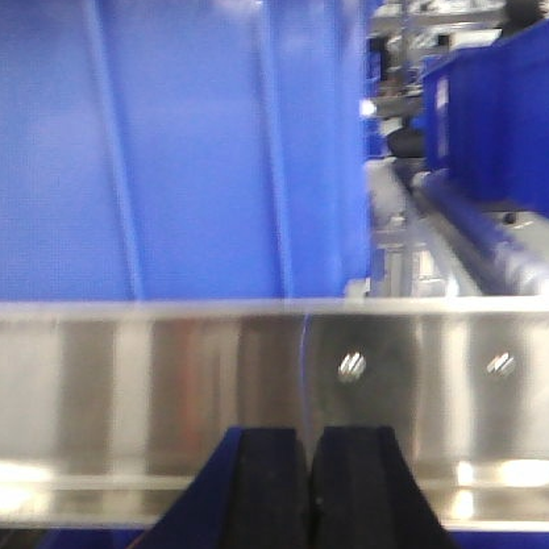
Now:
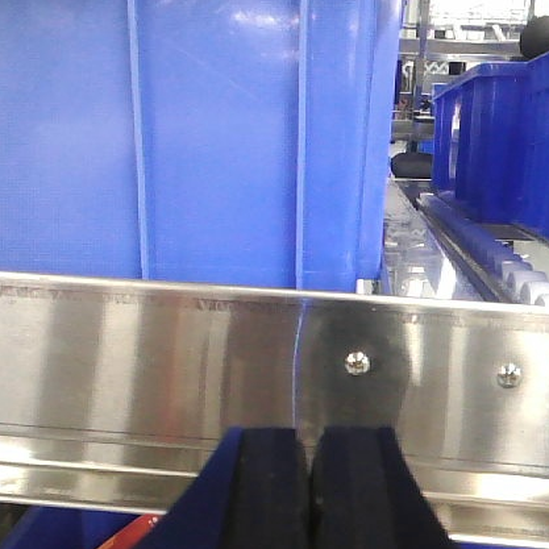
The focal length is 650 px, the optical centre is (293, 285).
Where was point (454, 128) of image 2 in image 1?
[442, 105]
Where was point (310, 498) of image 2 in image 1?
on the gripper
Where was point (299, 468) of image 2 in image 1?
on the gripper
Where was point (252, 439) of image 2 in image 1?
on the gripper
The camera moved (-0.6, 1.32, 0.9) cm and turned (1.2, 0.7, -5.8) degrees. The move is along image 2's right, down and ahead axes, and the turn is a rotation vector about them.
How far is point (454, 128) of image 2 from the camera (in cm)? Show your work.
Same point in image 1: (442, 105)
Lens distortion: small
Corrected for the turn = (442, 105) rotated by (-1.2, -0.7, 5.8) degrees = (449, 135)
Disparity in y = 135 - 128 = 7 px, too small to triangulate
Depth by eye ≈ 80.5 cm
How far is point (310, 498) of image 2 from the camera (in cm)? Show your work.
Same point in image 1: it moves with the camera, so can't triangulate
Depth by eye ≈ 9.2 cm
